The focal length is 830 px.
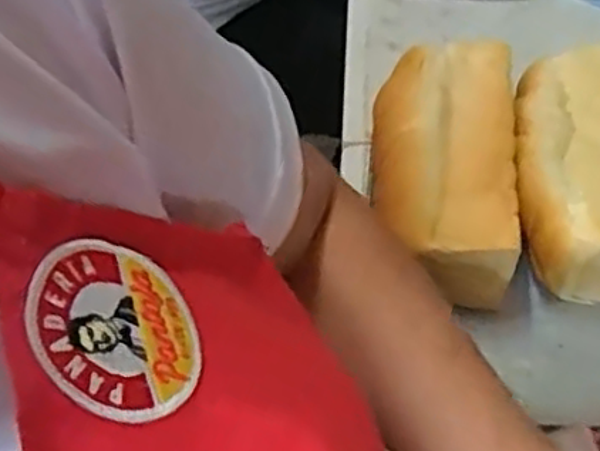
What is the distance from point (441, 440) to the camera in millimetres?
363

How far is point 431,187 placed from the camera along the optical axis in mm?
610

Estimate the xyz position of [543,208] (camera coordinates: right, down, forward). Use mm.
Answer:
(182, -13, 599)

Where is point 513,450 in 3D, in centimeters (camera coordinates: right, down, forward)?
(9.3, 9.8, 35.2)

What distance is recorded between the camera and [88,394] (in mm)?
206

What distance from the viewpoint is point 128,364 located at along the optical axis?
0.219 metres

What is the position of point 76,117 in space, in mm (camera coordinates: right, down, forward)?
(-57, -28, 223)

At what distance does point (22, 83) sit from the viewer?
21.5 centimetres

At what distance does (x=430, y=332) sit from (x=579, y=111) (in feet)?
1.103

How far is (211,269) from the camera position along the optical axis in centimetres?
27.1

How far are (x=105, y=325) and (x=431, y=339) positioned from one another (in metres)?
0.185

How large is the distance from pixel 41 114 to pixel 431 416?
0.222 metres

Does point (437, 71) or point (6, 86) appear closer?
point (6, 86)

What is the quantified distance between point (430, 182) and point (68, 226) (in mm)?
420

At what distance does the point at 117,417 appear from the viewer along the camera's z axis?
8.26 inches

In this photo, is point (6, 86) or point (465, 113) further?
point (465, 113)

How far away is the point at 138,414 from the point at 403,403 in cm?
18.1

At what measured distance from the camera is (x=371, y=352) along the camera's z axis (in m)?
0.374

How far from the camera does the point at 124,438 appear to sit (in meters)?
0.211

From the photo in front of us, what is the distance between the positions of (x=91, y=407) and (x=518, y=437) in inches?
8.57
